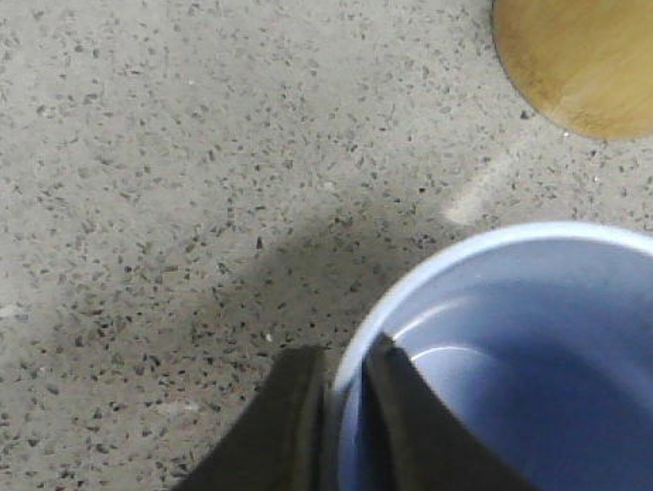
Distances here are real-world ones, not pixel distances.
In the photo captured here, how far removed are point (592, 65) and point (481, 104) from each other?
4.2 centimetres

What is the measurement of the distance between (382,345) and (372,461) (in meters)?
0.02

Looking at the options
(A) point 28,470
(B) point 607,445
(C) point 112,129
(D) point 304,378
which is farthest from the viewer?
(C) point 112,129

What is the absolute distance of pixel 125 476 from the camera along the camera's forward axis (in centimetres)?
19.5

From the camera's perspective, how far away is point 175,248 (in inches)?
8.26

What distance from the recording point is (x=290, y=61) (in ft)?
0.74

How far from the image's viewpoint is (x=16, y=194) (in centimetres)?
20.8

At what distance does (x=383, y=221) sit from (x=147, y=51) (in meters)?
0.09

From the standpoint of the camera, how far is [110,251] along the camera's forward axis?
0.21m

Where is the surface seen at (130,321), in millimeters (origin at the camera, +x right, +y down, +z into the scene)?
(-57, 22, 204)

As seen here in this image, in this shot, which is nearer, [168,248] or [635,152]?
[168,248]

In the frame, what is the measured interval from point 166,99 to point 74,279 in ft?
0.20

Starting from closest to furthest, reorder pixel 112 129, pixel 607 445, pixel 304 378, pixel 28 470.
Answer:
1. pixel 304 378
2. pixel 607 445
3. pixel 28 470
4. pixel 112 129

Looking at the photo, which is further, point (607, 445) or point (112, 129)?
point (112, 129)

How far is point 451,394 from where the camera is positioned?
0.19m

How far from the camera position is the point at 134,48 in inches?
8.71

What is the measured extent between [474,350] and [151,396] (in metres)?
0.09

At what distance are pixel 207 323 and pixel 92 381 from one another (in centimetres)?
3.5

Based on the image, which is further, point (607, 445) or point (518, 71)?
point (518, 71)

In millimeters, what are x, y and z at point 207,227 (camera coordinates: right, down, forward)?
(-36, -6, 212)

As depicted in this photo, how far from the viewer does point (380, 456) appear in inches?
3.75

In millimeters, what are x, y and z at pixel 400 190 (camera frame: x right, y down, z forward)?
(24, -18, 222)

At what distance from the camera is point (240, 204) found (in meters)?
0.21
